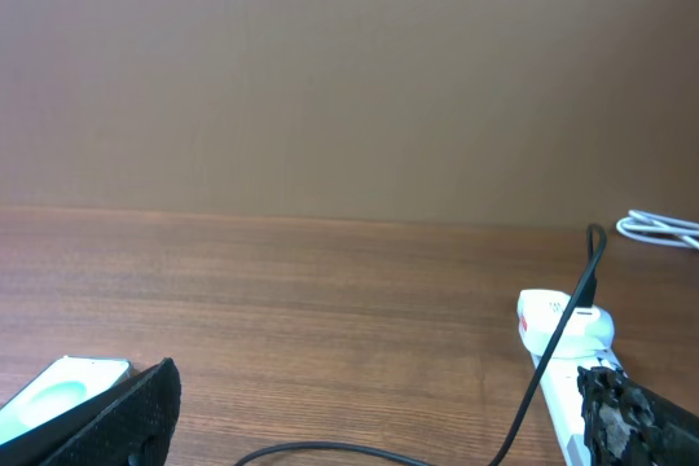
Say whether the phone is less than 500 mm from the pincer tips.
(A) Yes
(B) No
(A) Yes

